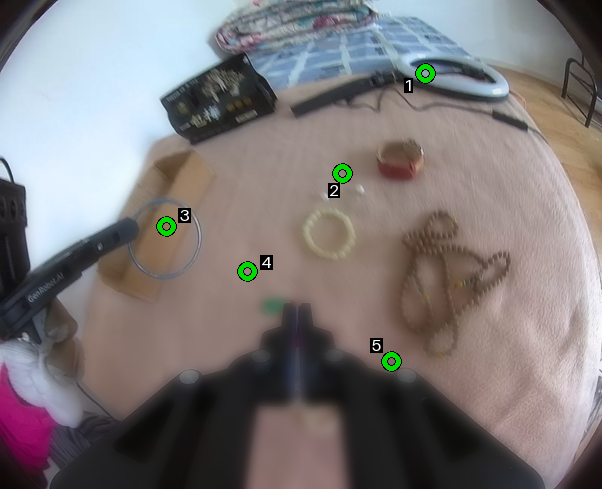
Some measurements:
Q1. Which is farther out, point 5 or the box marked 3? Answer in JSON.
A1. {"answer": "box marked 3"}

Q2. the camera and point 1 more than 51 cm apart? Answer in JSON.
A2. {"answer": false}

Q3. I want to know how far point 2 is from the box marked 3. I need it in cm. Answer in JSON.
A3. {"answer_cm": 25.7}

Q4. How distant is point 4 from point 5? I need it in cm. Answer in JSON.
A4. {"answer_cm": 17.8}

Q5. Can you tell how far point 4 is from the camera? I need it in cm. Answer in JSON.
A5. {"answer_cm": 26.1}

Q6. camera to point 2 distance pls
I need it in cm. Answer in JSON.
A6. {"answer_cm": 27.3}

